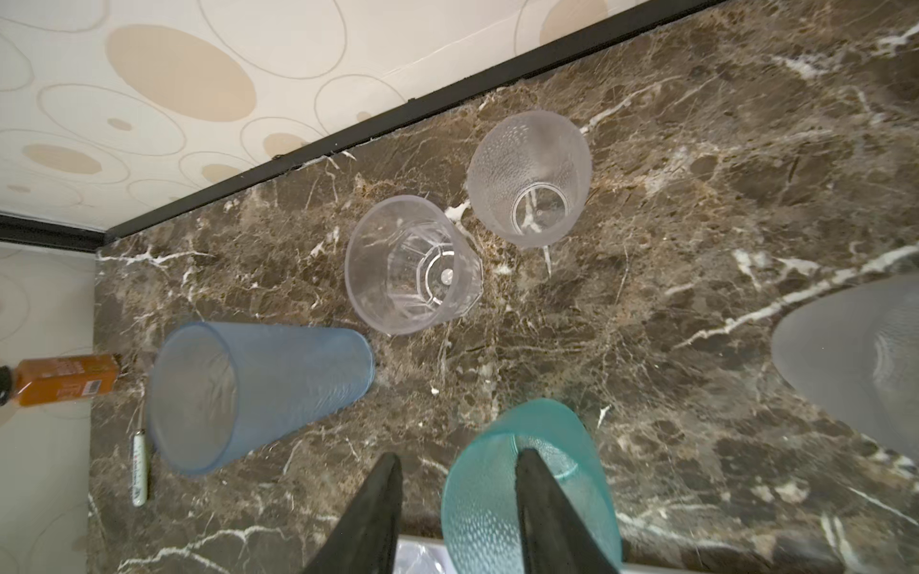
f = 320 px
Query: Relative to the blue tumbler at (244,381), is steering to the right a move toward or away from it?
Result: Away from.
Query: Does moving the teal tumbler at (541,425) leftward, as the camera sees it, eat into the gap between it and the blue tumbler at (244,381)?
Result: Yes.
